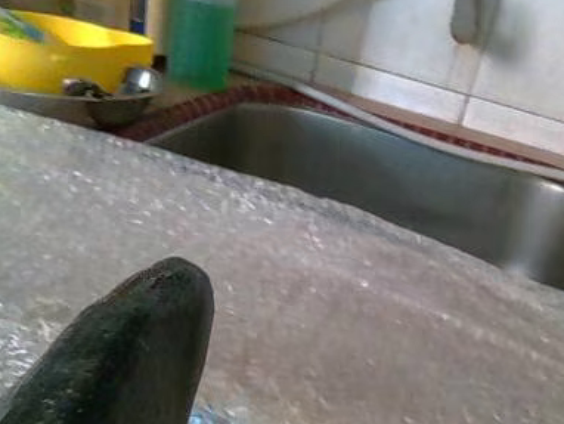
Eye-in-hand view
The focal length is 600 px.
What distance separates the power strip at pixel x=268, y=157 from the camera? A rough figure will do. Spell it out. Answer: not in frame
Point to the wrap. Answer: x=324, y=346
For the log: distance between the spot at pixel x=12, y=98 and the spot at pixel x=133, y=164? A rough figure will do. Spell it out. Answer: twelve centimetres
